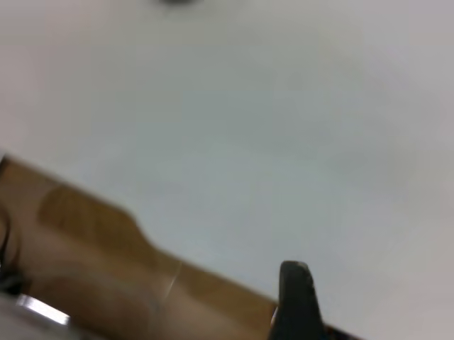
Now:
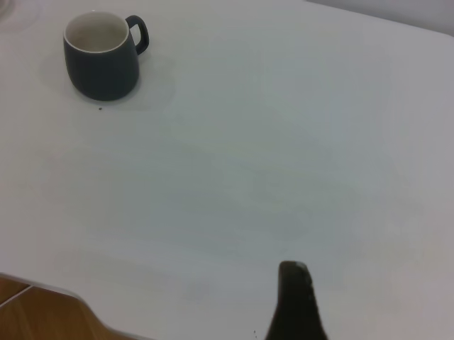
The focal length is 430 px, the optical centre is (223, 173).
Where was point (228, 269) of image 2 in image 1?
[271, 205]
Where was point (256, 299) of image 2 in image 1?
[295, 238]
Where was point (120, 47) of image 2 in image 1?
out of view
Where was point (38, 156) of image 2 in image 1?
[97, 60]
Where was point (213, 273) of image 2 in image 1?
[257, 206]
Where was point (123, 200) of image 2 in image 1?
[176, 120]
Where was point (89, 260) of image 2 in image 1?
[139, 176]
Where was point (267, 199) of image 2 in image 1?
[325, 138]
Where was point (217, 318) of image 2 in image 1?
[254, 250]
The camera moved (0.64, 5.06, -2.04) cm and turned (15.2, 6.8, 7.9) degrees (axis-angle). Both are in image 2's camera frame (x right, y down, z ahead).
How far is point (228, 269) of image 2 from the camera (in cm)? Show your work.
Match in image 1: (271, 205)
Lens distortion: small
With the camera's turn undone = (271, 205) rotated by (-15.2, -6.8, -7.9) degrees = (233, 320)
Shift in y = 320 - 269 = 51 px
Pixels from centre = 320 - 173 = 147 px
Depth = (focal length × move down - pixels from centre × move ahead) / shift = (430 × 5.06 - 147 × (-2.04)) / 51 = (2175.8 - (-299.88)) / 51 = 2475.68 / 51 = 48.5 cm
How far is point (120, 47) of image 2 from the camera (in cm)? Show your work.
Match in image 1: out of view, so can't triangulate
Depth by eye ≈ 53.8 cm
